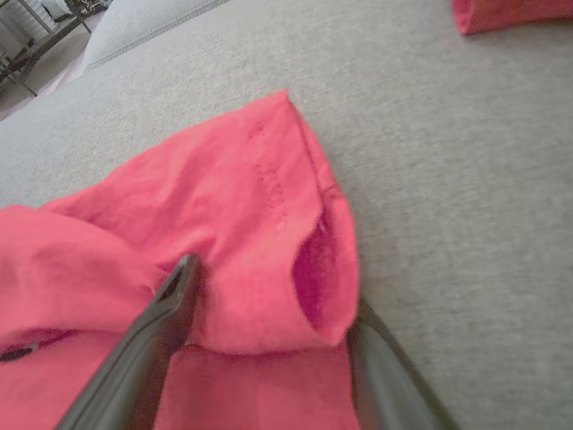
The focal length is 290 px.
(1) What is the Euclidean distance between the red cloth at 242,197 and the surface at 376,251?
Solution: 4.8 cm
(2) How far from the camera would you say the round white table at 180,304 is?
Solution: This photo doesn't show any round white table.
